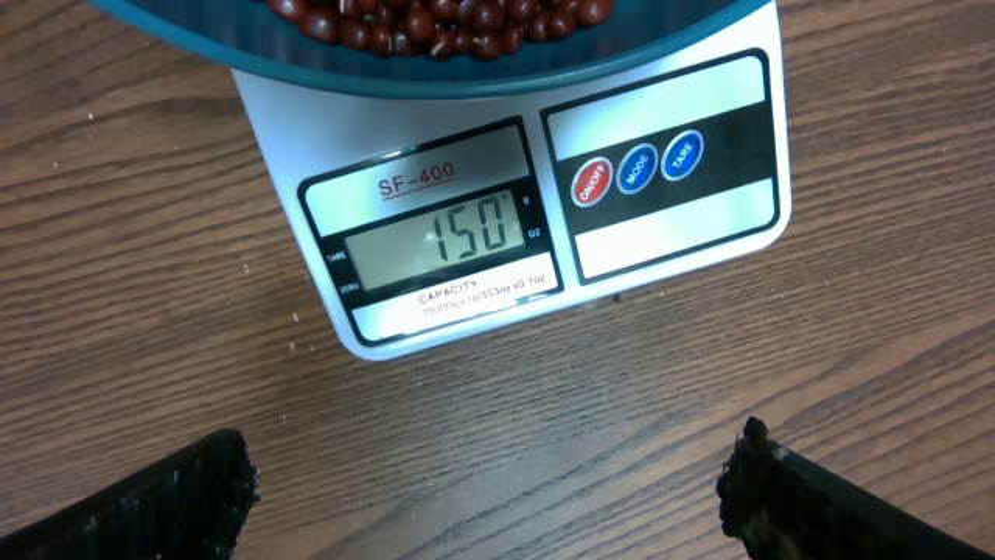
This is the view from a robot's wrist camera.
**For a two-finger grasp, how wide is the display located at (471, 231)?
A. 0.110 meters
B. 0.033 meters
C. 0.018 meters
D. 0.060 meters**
C. 0.018 meters

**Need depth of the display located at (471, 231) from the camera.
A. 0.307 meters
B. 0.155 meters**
B. 0.155 meters

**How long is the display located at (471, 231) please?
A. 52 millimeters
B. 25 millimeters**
A. 52 millimeters

